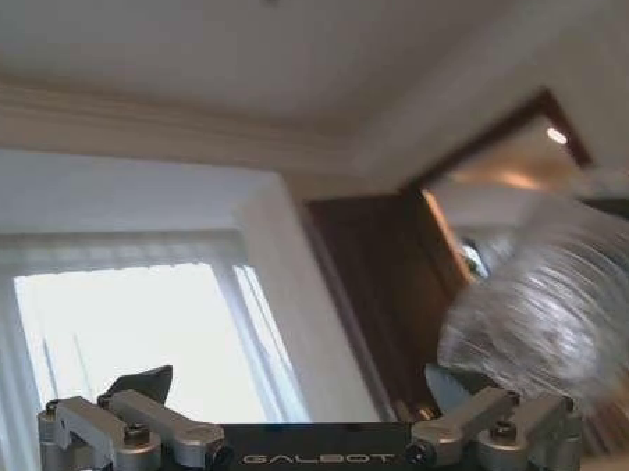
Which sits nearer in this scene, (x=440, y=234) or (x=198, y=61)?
(x=198, y=61)

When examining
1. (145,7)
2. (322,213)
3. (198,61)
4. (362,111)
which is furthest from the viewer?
(362,111)

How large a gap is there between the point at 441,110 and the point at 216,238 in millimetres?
1566

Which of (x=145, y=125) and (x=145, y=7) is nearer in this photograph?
(x=145, y=7)

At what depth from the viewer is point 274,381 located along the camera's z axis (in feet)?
10.737

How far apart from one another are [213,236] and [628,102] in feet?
7.586

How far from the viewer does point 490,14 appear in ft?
8.490

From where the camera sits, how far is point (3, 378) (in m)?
2.247

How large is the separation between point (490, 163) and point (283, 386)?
5.620ft

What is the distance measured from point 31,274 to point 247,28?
5.141 ft

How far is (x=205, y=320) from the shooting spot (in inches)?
123.65

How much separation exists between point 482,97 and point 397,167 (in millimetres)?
588

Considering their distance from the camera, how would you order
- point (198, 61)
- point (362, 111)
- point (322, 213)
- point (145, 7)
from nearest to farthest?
point (145, 7)
point (198, 61)
point (322, 213)
point (362, 111)

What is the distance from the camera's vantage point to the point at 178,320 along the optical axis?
3.011m

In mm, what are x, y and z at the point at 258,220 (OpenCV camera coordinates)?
(-297, -80, 2848)

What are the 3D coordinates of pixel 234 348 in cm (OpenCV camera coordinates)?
(-47.4, 66.4, 319.1)

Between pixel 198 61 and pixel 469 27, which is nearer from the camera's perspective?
pixel 198 61

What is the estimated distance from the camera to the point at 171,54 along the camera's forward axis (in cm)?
202.8

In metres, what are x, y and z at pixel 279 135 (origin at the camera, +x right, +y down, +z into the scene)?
(-0.187, -0.516, 2.834)

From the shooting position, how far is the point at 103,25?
5.772 feet

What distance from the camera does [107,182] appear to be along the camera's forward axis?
2217 millimetres

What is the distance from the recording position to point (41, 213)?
2.277 m

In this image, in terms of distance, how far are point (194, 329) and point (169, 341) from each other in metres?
0.187
